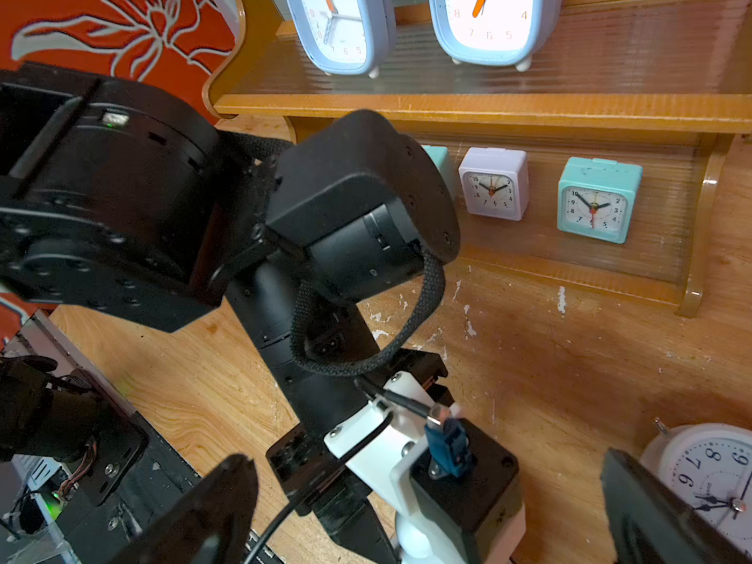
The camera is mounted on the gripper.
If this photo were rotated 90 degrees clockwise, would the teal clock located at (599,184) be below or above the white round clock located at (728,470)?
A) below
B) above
B) above
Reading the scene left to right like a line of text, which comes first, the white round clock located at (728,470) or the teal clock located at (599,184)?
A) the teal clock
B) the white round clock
A) the teal clock
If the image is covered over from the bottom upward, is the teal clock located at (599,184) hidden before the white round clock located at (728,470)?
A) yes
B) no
B) no
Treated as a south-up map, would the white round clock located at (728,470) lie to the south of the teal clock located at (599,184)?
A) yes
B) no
B) no
